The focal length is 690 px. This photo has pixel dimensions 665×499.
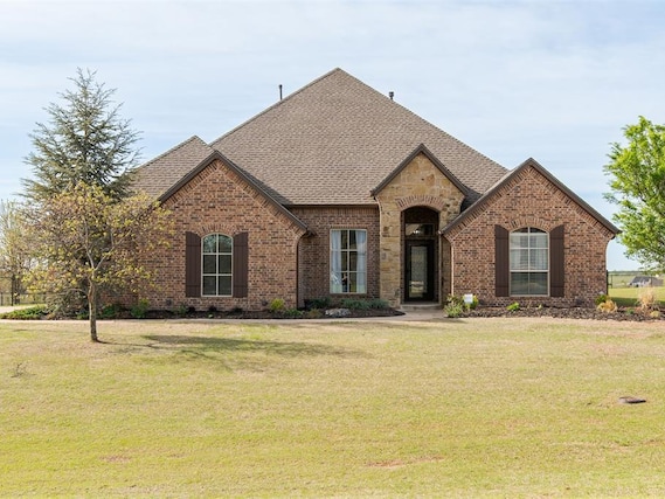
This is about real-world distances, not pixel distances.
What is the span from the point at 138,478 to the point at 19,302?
26.7m

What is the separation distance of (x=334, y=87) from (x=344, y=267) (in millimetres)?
9909

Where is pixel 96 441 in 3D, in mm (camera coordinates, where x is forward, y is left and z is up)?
(10138, 3458, -2807)

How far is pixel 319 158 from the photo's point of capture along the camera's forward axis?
2751 cm

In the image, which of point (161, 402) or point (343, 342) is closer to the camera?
point (161, 402)

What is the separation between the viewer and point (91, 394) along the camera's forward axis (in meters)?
12.3

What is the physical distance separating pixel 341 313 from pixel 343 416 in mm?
11003

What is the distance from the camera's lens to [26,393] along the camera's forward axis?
40.8ft

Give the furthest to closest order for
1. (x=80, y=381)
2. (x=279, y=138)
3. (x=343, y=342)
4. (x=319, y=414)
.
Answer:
(x=279, y=138), (x=343, y=342), (x=80, y=381), (x=319, y=414)

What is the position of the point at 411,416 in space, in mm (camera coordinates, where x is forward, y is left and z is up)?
(10916, -1249, -2626)

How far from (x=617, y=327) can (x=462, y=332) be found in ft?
14.7

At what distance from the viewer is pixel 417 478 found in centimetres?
861

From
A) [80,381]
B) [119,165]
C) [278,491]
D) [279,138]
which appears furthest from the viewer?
[279,138]

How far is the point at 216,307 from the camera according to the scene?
2299cm

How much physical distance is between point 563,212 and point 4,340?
57.8ft

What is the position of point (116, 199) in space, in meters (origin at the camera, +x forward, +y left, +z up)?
(22.82, 7.13, 1.66)

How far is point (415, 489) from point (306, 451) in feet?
6.12

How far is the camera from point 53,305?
22.6 meters

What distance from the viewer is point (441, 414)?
36.1ft

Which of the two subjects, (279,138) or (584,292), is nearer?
(584,292)

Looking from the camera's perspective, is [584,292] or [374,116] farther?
[374,116]

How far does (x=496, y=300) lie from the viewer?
23465 millimetres

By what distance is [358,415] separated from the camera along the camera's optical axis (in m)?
11.0
